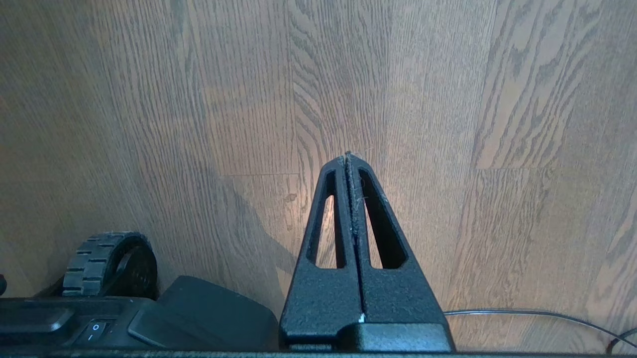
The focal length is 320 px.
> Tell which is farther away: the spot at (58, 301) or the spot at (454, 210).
I'd go with the spot at (454, 210).
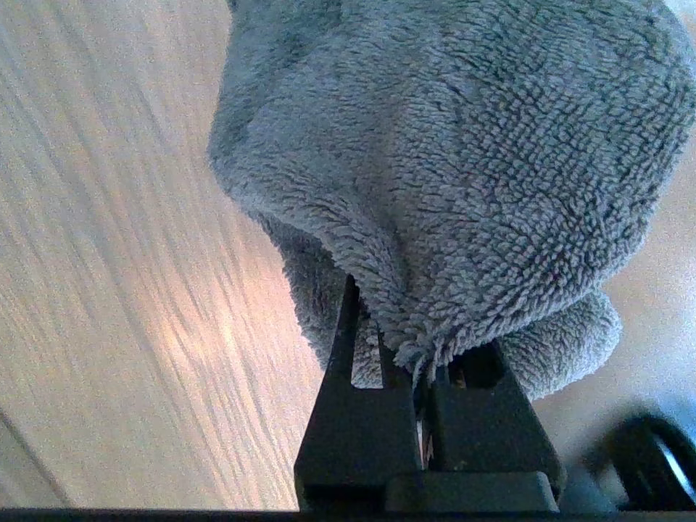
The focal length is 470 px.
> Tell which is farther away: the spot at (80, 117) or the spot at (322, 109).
I'd go with the spot at (80, 117).
